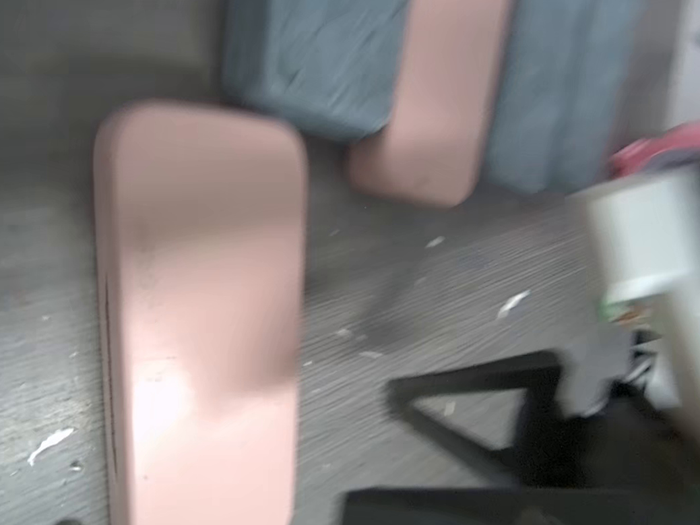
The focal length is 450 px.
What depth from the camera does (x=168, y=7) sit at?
151 mm

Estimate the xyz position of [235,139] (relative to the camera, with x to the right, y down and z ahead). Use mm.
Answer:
(-36, -36, 140)

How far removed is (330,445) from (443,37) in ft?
0.631

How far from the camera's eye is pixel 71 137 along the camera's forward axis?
135 mm

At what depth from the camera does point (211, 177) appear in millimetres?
136

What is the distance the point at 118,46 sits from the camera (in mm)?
142

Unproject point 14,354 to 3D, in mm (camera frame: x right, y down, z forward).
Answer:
(-107, 27, 130)

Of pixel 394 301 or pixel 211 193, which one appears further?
pixel 394 301

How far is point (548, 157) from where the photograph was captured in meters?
0.282

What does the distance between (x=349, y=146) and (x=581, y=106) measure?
0.554 feet

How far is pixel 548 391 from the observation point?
0.645 feet

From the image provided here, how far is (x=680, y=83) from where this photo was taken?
1.806 ft

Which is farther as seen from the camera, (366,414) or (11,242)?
(366,414)

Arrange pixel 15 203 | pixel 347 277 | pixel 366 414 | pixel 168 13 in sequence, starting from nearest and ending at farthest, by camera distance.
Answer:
pixel 15 203
pixel 168 13
pixel 347 277
pixel 366 414

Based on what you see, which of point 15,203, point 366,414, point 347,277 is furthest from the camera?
point 366,414

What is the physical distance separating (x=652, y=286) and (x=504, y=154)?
0.134 metres

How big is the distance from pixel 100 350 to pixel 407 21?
6.55 inches

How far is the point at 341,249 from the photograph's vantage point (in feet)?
0.734

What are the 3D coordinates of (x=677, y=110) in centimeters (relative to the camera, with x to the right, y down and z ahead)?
(35.6, -15.5, 55.8)

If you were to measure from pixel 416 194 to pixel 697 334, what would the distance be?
116 millimetres

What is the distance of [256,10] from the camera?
0.150m

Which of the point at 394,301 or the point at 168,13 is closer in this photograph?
the point at 168,13

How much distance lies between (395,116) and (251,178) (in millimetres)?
76
